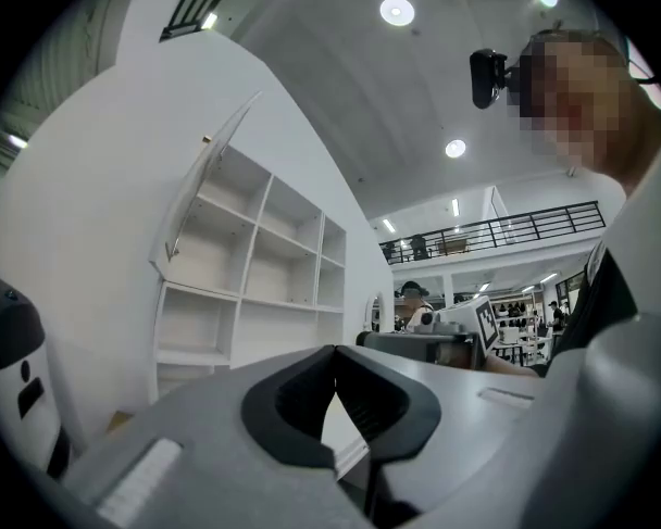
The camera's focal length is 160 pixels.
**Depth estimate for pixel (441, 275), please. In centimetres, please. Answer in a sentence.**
The camera is separated from pixel (441, 275) by 389.2 centimetres.

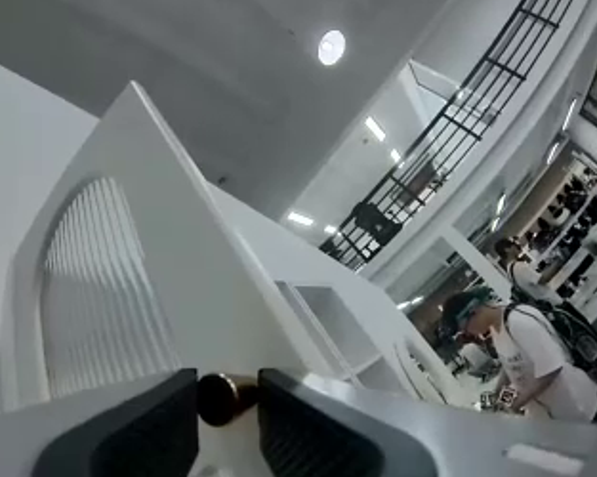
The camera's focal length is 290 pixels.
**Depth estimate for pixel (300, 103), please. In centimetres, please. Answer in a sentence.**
The camera is separated from pixel (300, 103) by 562.0 centimetres.

